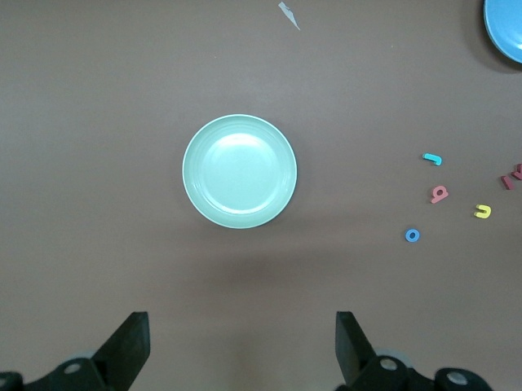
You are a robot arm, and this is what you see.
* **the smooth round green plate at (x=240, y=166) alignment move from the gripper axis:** 3 centimeters to the left, then 8 centimeters up.
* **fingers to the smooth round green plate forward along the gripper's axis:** 41 centimeters.
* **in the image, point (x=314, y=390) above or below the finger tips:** Below.
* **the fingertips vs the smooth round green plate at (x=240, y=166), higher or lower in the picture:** Lower.
